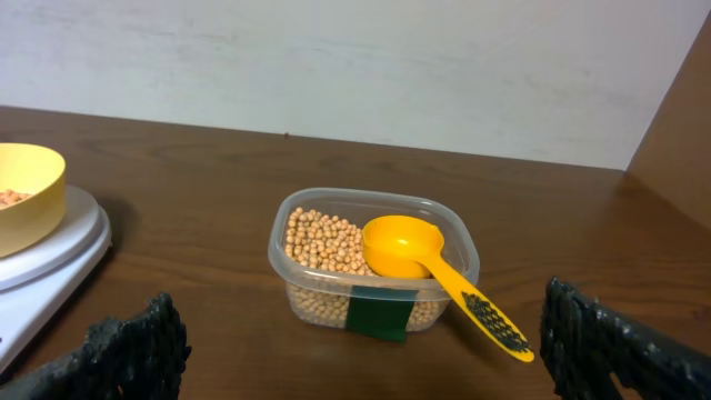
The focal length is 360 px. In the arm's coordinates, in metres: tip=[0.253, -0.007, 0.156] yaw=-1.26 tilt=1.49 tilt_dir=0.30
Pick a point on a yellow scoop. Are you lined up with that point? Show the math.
Yellow scoop: pixel (403, 240)
Spot straight below the gripper: below the image
Error right in the image ~ 0.053 m
Error up in the image ~ 0.175 m
Image right, in the arm's axes = (cos(yaw), sin(yaw)) = (cos(-1.26), sin(-1.26)) = (0.306, -0.952)
Image up, in the arm's axes = (-sin(yaw), cos(yaw)) = (0.952, 0.306)
Move = error right * image right + error up * image up = 0.053 * (0.306, -0.952) + 0.175 * (0.952, 0.306) = (0.183, 0.003) m
Target = tip + move = (0.253, -0.007) + (0.183, 0.003) = (0.436, -0.004) m
Distance to move = sqrt(0.183**2 + 0.003**2) = 0.183 m
Lined up (within 0.02 m)? 0.183 >= 0.02, so no
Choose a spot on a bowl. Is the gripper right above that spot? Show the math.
Bowl: pixel (33, 165)
Spot straight below the gripper: below the image
Error right in the image ~ -0.266 m
Error up in the image ~ 0.215 m
Image right, in the arm's axes = (cos(yaw), sin(yaw)) = (cos(-1.26), sin(-1.26)) = (0.306, -0.952)
Image up, in the arm's axes = (-sin(yaw), cos(yaw)) = (0.952, 0.306)
Move = error right * image right + error up * image up = -0.266 * (0.306, -0.952) + 0.215 * (0.952, 0.306) = (0.123, 0.319) m
Target = tip + move = (0.253, -0.007) + (0.123, 0.319) = (0.376, 0.312) m
Distance to move = sqrt(0.123**2 + 0.319**2) = 0.342 m
Lined up (within 0.02 m)? 0.342 >= 0.02, so no
